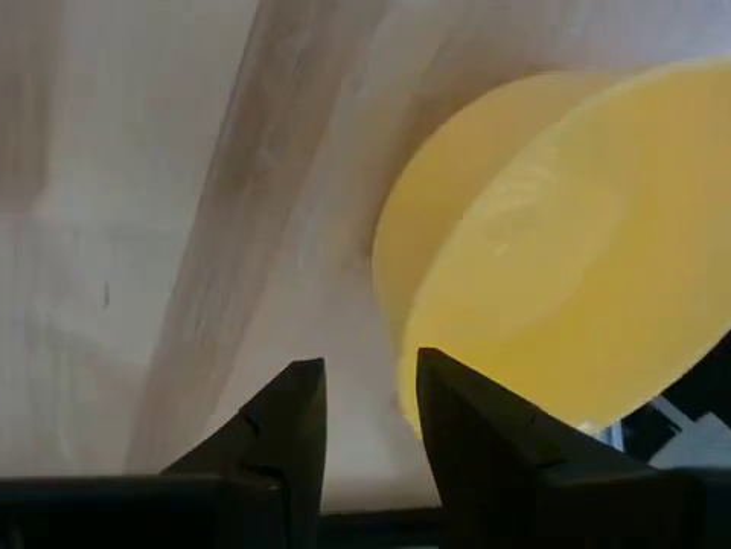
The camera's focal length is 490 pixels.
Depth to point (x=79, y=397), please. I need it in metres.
It's roughly 0.136 m from the lens.

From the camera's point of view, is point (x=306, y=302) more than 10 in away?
No

